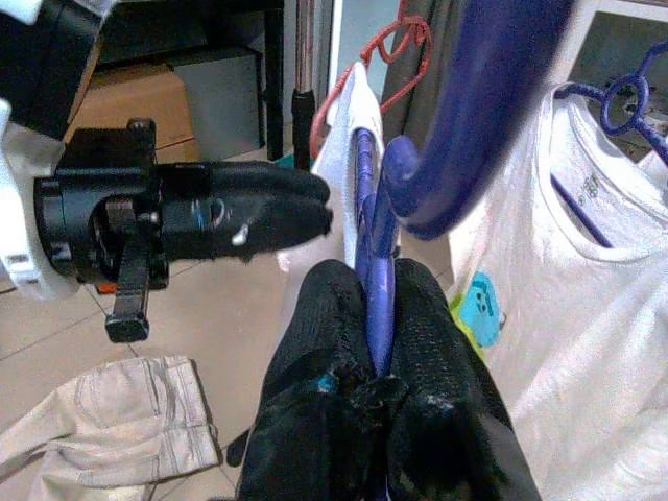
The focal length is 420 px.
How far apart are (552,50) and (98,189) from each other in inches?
5.82

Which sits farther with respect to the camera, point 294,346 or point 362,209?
point 362,209

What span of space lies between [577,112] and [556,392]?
0.825ft

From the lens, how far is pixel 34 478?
830 mm

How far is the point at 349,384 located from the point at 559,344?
1.214 feet

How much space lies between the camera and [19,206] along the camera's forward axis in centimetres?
14.0

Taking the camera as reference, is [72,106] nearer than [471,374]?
No

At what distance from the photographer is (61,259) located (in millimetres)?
154

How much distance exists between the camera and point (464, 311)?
1.716ft

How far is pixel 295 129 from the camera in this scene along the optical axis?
58.1 cm

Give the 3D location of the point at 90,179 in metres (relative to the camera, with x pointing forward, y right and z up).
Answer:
(0.148, -0.085, 0.024)

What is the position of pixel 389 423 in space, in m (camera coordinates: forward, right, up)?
(0.061, 0.008, -0.026)

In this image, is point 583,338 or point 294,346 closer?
point 294,346

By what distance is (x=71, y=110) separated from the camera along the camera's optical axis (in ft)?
0.44

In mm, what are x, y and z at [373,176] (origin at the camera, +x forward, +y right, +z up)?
(117, 11, 19)

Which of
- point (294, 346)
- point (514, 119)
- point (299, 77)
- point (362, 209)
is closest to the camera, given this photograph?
point (514, 119)

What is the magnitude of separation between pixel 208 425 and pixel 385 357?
3.178 ft

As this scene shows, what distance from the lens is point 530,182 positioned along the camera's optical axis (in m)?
0.41

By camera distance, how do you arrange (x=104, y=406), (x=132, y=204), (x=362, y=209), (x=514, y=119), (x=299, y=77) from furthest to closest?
(x=104, y=406) > (x=299, y=77) > (x=132, y=204) > (x=362, y=209) > (x=514, y=119)

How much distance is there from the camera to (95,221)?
152 millimetres

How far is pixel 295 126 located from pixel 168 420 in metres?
0.70

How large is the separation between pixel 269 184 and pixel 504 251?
1.122ft

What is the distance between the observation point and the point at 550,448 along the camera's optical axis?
38.3 cm
